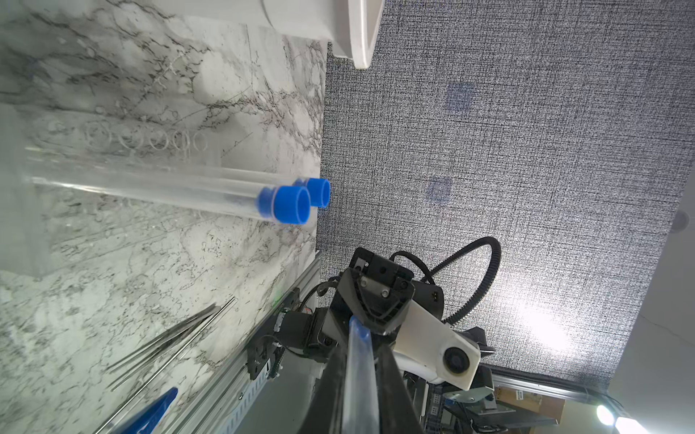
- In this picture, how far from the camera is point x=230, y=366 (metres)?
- around 0.348 m
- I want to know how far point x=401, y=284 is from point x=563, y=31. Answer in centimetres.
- around 75.1 cm
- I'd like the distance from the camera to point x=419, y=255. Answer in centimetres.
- around 73.8 cm
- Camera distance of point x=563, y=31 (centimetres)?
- around 58.2 cm
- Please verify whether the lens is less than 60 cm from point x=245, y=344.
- yes
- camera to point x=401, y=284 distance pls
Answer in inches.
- around 8.9 in
